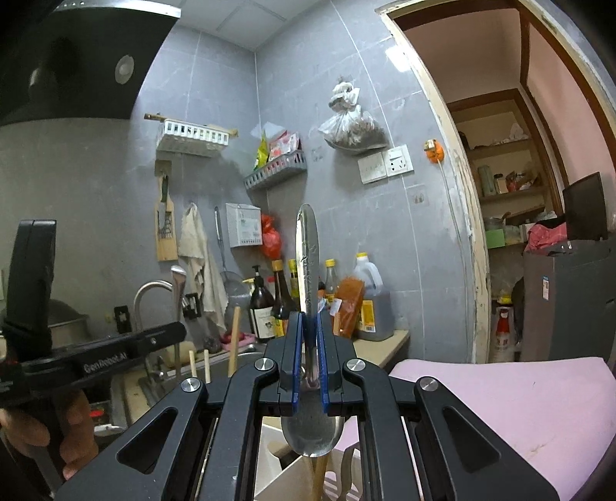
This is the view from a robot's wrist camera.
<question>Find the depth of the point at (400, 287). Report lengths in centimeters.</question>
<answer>65.2 centimeters</answer>
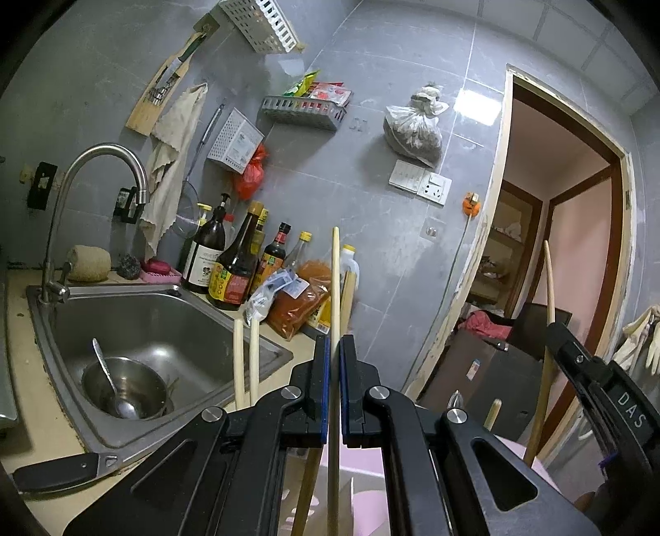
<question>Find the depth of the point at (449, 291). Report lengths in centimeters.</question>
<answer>63.9 centimeters</answer>
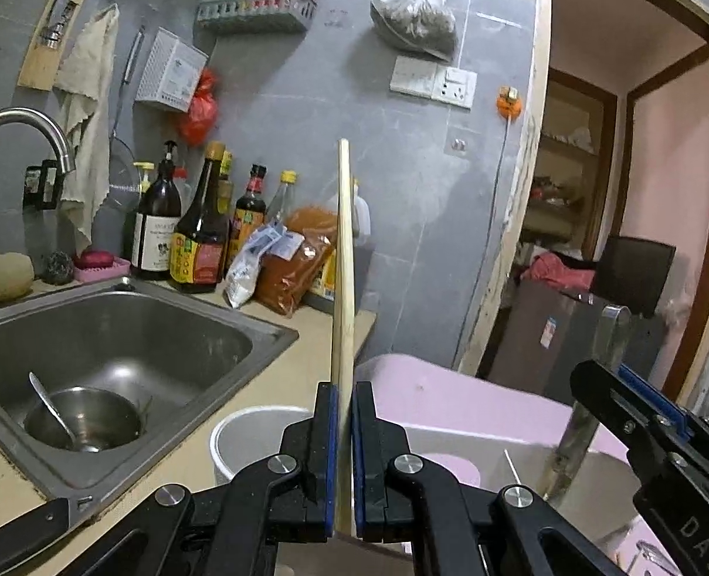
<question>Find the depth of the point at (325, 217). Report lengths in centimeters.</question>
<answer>63.8 centimeters</answer>
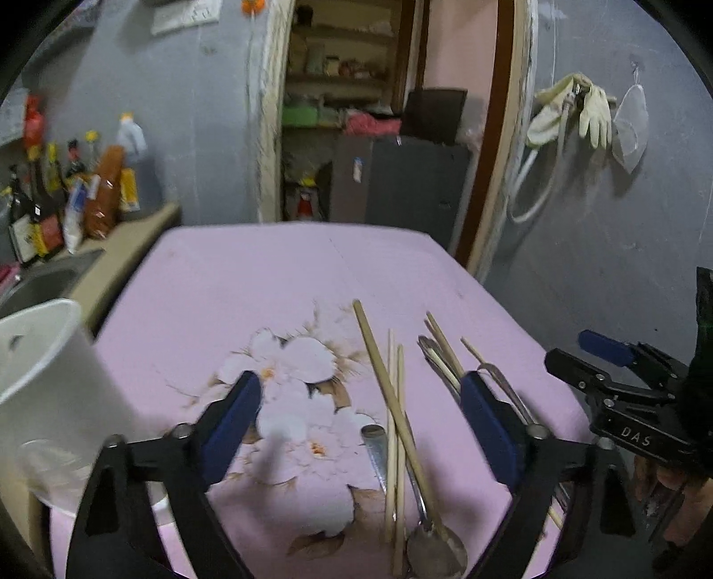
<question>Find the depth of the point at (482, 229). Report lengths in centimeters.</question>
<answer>85.6 centimeters</answer>
